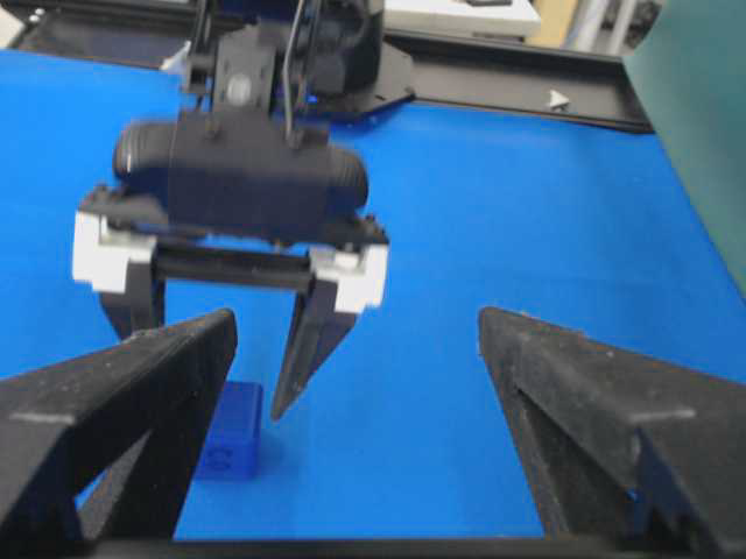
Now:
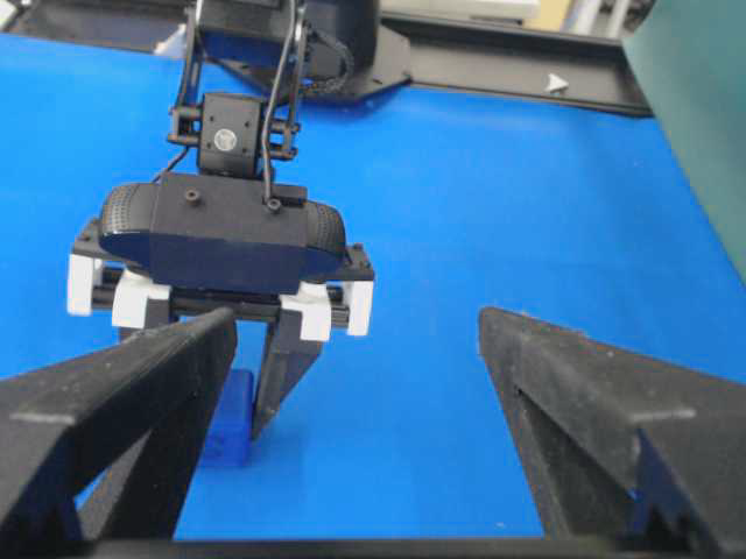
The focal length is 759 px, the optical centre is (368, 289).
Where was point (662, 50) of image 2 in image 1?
[662, 67]
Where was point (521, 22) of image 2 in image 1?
[522, 39]
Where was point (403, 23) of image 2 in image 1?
[406, 40]
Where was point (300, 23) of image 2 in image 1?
moved
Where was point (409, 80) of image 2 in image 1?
[412, 97]
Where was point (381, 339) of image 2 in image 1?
[384, 352]
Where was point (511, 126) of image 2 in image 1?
[512, 142]
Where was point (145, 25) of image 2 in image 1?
[152, 41]
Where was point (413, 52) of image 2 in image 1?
[415, 69]
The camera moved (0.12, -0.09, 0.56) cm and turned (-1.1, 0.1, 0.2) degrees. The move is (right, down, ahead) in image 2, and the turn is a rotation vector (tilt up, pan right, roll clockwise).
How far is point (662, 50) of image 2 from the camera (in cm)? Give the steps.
Match in image 1: (662, 67)
Lens distortion: small
Without the rotation = (662, 67) rotated by (1.1, -0.1, -0.2) degrees = (661, 50)
Parallax in x = 661 - 662 = -1 px, too small to triangulate
Depth: about 80.1 cm
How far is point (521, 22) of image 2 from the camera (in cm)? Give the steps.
Match in image 1: (522, 39)
Lens distortion: small
Without the rotation = (522, 39) rotated by (1.1, -0.1, -0.2) degrees = (521, 22)
Parallax in x = 521 - 521 = 0 px, too small to triangulate
Depth: about 113.3 cm
